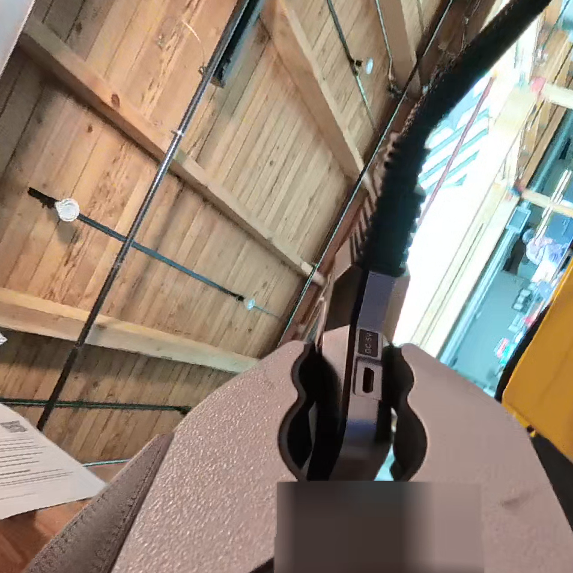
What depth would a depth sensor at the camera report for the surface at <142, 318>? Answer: Roughly 4021 millimetres.
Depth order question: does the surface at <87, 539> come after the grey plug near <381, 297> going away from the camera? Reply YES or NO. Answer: NO.
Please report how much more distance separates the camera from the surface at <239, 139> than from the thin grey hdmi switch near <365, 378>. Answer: Close to 4087 millimetres.
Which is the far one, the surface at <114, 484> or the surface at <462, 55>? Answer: My answer is the surface at <462, 55>.
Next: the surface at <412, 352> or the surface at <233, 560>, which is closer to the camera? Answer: the surface at <233, 560>
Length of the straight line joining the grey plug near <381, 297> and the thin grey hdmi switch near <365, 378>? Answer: About 21 millimetres apart.
